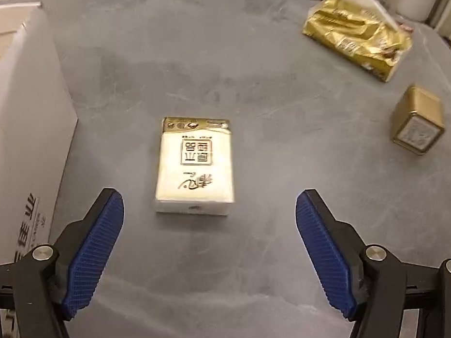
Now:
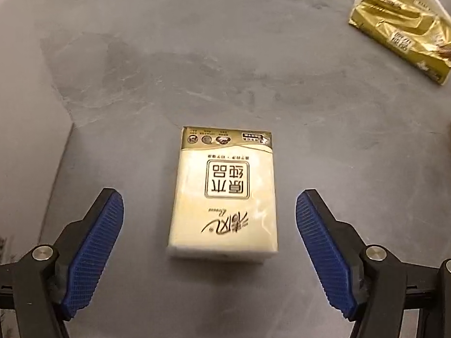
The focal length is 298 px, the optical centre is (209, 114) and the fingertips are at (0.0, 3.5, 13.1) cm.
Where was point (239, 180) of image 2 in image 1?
[204, 153]
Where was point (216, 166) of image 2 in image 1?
[188, 143]
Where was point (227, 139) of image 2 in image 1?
[196, 124]
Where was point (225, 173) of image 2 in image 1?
[194, 148]
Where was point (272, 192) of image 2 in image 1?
[229, 161]
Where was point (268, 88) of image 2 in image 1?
[230, 89]
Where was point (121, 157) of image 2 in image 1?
[116, 144]
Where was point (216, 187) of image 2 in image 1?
[188, 158]
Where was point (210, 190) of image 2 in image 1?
[184, 159]
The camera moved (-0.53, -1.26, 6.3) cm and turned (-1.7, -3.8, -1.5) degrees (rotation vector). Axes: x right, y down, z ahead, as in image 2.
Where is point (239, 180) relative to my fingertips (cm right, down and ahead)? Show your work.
Match in image 1: (204, 153)
Lens distortion: small
Without the rotation = (204, 153) rotated by (1.7, 3.8, 1.5) degrees = (223, 144)
Disparity in y = 144 - 180 = -36 px
Pixels from centre = 144 - 114 = 30 px
Depth = (focal length × move down - pixels from centre × move ahead) / disparity = (298 × (-1.26) - 30 × 6.3) / (-36) = (-375.48 - 189) / (-36) = -564.48 / (-36) = 15.7 cm
Right of the camera = (x - centre x) × depth / focal length = (239 - 209) × 15.7 / 298 = 1.6 cm
Down from the camera = (y - centre y) × depth / focal length = (180 - 114) × 15.7 / 298 = 3.5 cm
From the fingertips = (right, down, depth) - fingertips = (1.6, 3.5, 15.7) - (0.0, 3.5, 13.1) = (1.6, 0.0, 2.6) cm
Between the fingers? no
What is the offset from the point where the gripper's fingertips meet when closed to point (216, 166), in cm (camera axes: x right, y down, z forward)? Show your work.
Match in image 1: (188, 143)
Lens distortion: small
Without the rotation = (188, 143) rotated by (1.7, 3.8, 1.5) degrees = (207, 134)
Disparity in y = 134 - 166 = -32 px
Pixels from centre = 134 - 114 = 20 px
Depth = (focal length × move down - pixels from centre × move ahead) / disparity = (298 × (-1.26) - 20 × 6.3) / (-32) = (-375.48 - 126) / (-32) = -501.48 / (-32) = 15.7 cm
Right of the camera = (x - centre x) × depth / focal length = (216 - 209) × 15.7 / 298 = 0.4 cm
Down from the camera = (y - centre y) × depth / focal length = (166 - 114) × 15.7 / 298 = 2.7 cm
From the fingertips = (right, down, depth) - fingertips = (0.4, 2.7, 15.7) - (0.0, 3.5, 13.1) = (0.4, -0.8, 2.6) cm
Between the fingers? no
